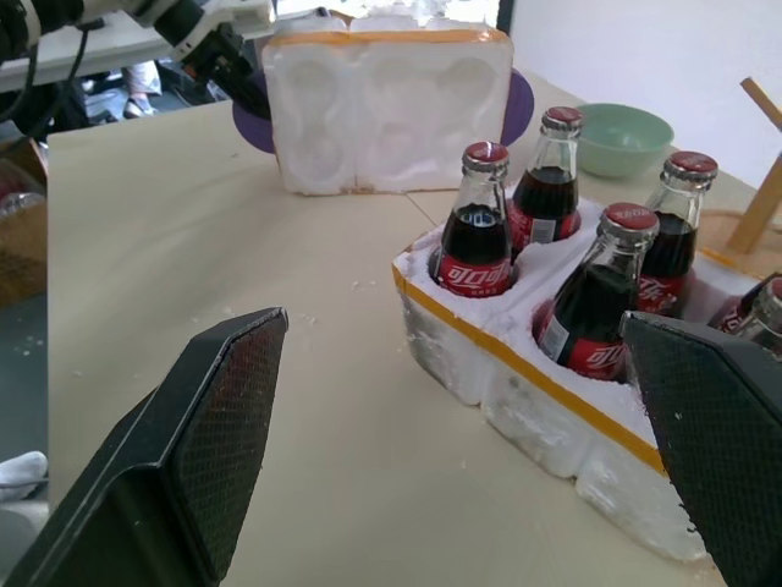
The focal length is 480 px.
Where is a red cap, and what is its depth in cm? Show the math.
Pixel: (633, 217)
Edge pixels: (606, 216), (655, 216)
Span in pixels = 655 - 606 = 49 px
True span ≈ 2.5 cm
Distance from the camera = focal length × true span / span in pixels = 480 × 2.5 / 49 = 24.5 cm
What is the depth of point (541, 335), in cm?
29.5
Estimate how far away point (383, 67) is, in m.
0.476
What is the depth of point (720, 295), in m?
0.312
